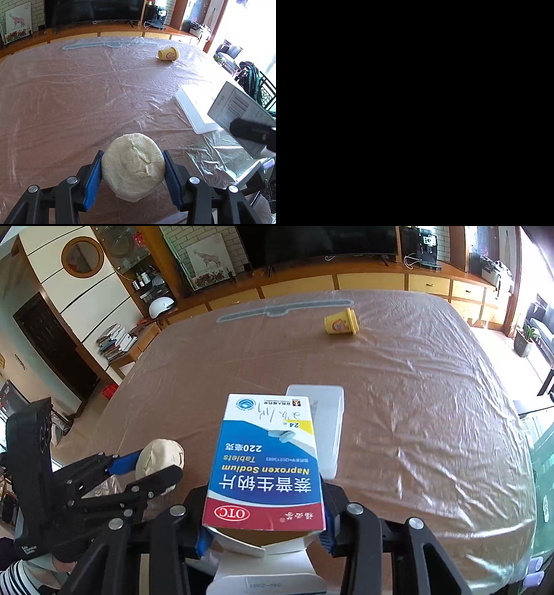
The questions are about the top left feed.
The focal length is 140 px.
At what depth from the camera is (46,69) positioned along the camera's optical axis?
8.64 inches

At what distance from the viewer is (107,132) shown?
0.512 ft

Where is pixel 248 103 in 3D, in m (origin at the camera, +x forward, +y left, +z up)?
(0.102, -0.108, 0.010)

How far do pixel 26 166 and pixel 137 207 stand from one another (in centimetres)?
12.8

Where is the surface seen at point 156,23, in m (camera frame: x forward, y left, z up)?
(1.664, -0.279, 1.288)

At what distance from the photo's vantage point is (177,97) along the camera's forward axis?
218 mm

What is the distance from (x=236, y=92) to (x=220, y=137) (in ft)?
0.33

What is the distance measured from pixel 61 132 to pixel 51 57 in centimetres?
21.7

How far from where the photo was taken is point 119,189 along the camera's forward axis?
0.277 ft

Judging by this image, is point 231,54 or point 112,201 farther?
point 231,54

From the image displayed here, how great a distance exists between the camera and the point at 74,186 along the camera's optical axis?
0.07m

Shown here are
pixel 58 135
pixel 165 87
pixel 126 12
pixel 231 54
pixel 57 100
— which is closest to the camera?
pixel 58 135

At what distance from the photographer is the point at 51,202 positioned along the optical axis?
2.16 inches

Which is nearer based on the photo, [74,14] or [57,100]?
[57,100]

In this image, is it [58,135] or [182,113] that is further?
[182,113]

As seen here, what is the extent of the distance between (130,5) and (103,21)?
44.3cm

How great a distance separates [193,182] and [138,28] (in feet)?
5.93

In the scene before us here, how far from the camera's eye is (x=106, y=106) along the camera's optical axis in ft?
0.60

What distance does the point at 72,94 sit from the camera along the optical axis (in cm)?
18.6

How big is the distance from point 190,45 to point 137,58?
0.31m

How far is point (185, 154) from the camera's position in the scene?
155mm

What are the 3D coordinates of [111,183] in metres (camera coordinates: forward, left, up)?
(0.087, 0.019, -0.051)

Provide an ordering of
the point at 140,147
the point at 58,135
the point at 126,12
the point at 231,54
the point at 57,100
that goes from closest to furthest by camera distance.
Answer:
the point at 140,147, the point at 58,135, the point at 57,100, the point at 126,12, the point at 231,54
